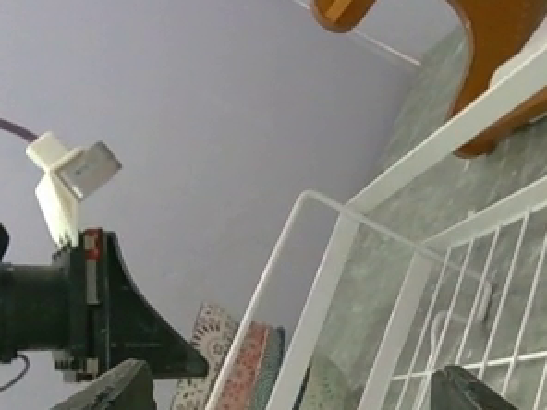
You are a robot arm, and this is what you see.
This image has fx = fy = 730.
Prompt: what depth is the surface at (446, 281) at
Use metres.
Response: Estimated at 0.535 metres.

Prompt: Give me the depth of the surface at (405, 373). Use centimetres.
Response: 53.1 centimetres from the camera.

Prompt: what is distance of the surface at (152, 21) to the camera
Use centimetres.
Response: 89.6 centimetres from the camera.

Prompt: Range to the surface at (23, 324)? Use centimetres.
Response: The depth is 45.5 centimetres.

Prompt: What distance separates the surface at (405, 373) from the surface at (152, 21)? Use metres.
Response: ~0.554 metres

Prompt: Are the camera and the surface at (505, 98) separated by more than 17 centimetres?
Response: Yep.

